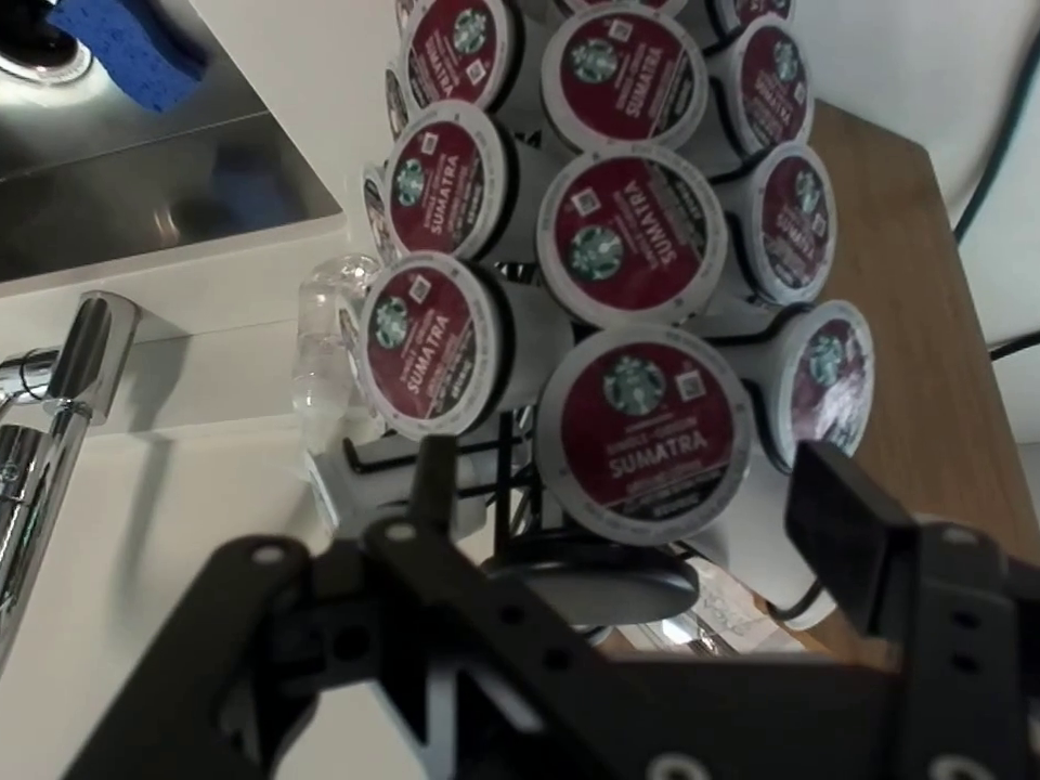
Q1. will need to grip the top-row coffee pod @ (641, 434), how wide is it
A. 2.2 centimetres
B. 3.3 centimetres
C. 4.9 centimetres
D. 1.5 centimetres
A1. C. 4.9 centimetres

